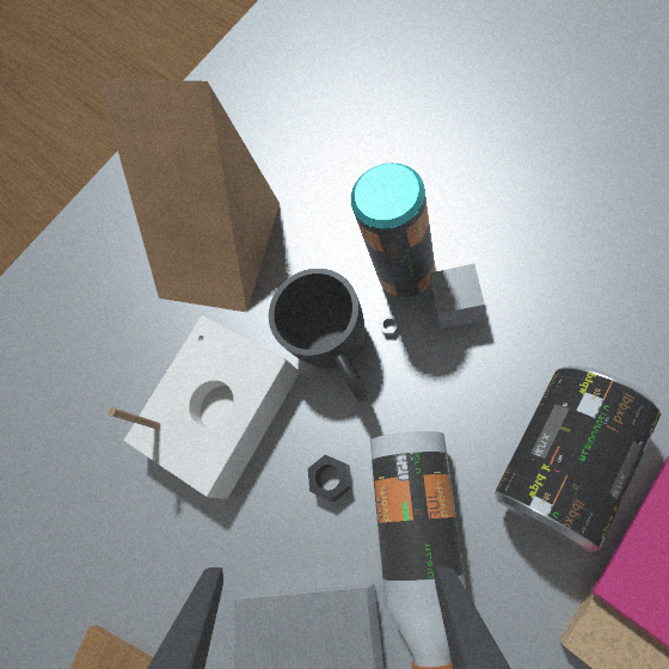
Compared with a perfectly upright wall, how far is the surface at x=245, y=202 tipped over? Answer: 0°
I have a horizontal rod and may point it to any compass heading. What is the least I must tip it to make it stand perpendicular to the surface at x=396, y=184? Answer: 90°
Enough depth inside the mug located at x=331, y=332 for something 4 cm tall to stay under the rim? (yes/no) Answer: Yes
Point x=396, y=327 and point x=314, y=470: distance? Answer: 14 cm
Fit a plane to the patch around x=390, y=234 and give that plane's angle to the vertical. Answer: 0°
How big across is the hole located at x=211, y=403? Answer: 4 cm
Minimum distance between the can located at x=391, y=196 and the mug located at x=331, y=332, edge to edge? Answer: 3 cm
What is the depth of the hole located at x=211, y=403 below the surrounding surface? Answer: 2 cm
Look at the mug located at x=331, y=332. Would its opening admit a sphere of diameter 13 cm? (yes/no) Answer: No
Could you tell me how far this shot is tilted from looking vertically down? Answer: 23°
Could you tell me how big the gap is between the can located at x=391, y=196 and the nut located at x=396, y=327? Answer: 2 cm
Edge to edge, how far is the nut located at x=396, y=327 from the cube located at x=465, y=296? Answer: 3 cm
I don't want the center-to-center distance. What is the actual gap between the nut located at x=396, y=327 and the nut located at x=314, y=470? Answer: 12 cm
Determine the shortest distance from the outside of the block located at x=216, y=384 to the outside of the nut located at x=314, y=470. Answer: 6 cm
